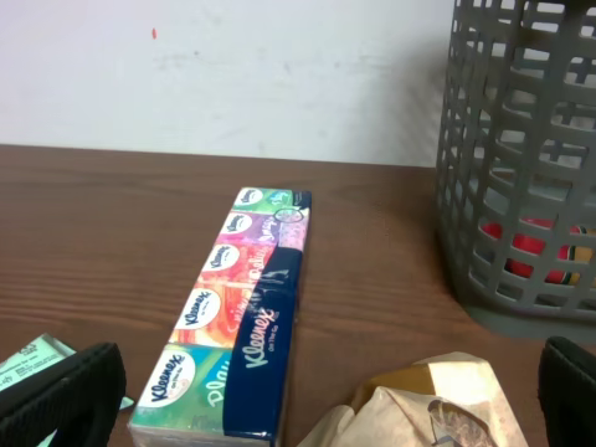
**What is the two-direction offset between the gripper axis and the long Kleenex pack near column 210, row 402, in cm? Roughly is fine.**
5 cm to the left, 10 cm down

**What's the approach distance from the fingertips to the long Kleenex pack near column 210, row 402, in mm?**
75 mm

